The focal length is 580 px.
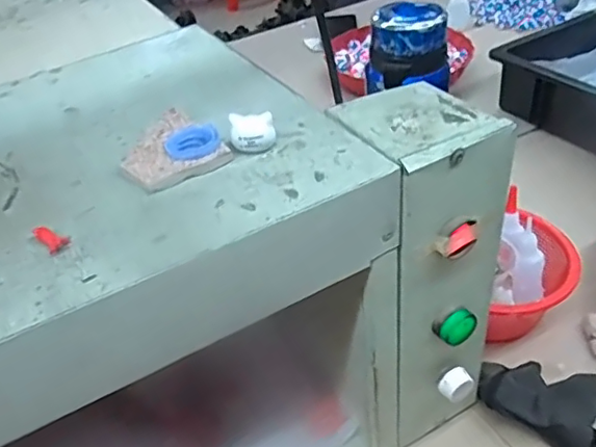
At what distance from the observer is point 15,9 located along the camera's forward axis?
0.587 m

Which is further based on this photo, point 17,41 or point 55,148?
point 17,41

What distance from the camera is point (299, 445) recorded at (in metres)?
0.478

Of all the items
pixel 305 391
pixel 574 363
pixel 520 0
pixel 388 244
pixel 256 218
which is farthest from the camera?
pixel 520 0

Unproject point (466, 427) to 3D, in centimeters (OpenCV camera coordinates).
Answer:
(13.9, 16.9, 48.5)

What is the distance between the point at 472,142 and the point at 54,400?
25.8 cm

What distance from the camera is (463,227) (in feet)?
1.191

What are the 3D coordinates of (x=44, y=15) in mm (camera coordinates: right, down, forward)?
(-255, -210, 573)

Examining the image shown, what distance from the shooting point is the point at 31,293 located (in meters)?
0.263

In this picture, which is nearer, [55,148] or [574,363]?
[55,148]

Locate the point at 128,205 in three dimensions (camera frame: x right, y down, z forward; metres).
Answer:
(-0.091, -0.010, 0.307)

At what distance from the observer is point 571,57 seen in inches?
37.12

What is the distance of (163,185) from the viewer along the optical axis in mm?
311

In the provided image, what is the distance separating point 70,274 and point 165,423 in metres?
0.251

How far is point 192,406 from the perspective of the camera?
48.4cm

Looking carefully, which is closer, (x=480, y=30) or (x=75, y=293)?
(x=75, y=293)

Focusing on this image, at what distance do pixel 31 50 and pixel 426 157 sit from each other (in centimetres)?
37.6

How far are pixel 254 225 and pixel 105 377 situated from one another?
0.103m

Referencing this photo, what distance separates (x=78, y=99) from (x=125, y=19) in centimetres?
16.0

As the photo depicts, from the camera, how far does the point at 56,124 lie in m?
0.390

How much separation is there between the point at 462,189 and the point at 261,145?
12.2cm

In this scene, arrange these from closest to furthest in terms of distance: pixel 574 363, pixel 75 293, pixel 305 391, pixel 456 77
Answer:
pixel 75 293
pixel 305 391
pixel 574 363
pixel 456 77

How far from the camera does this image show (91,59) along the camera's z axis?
47.6 cm
